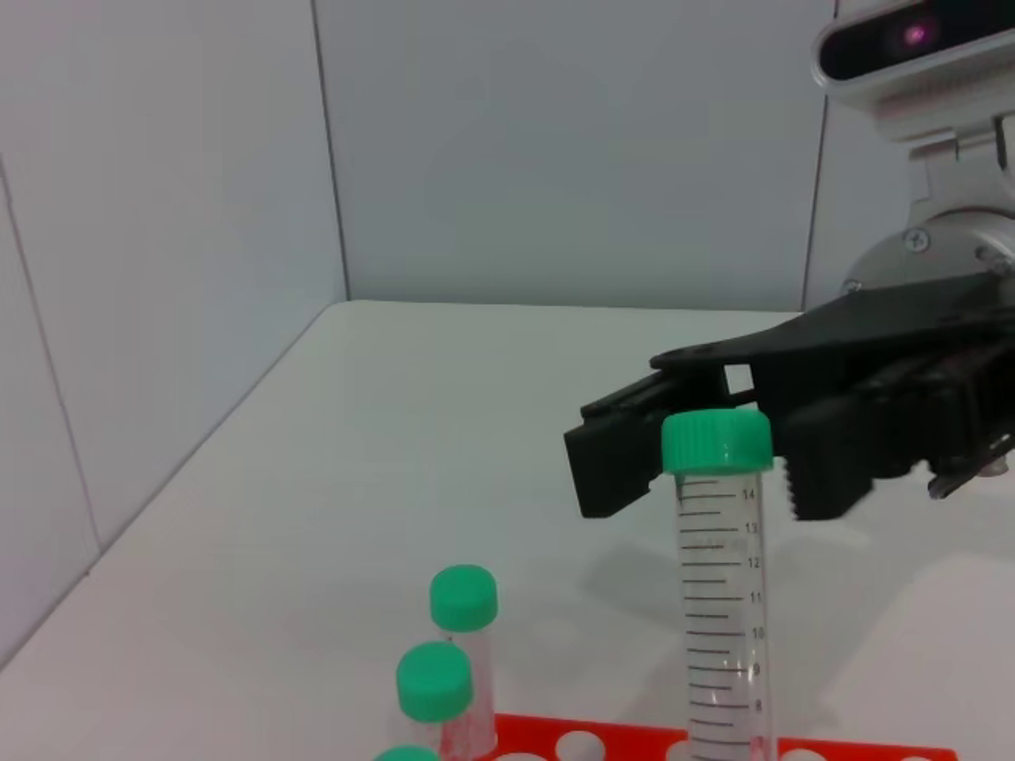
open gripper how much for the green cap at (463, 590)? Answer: approx. 20mm
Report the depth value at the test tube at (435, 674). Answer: approx. 260mm
